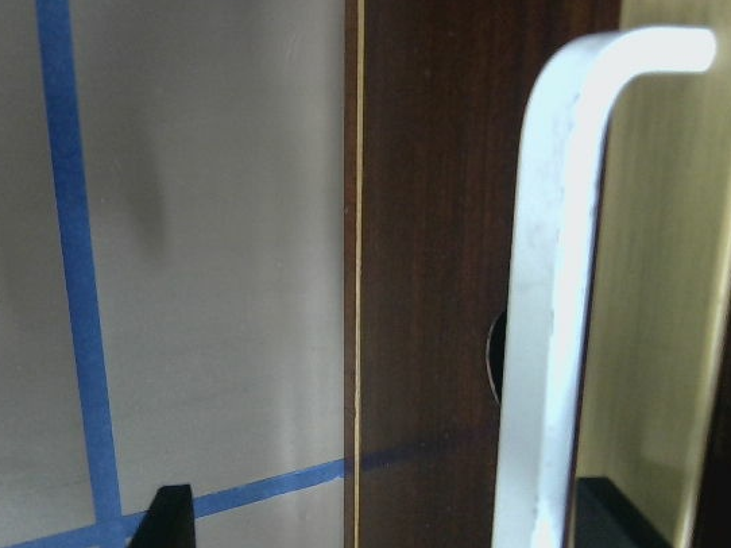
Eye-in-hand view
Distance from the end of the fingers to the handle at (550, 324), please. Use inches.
I'd put it at 2.8 in.

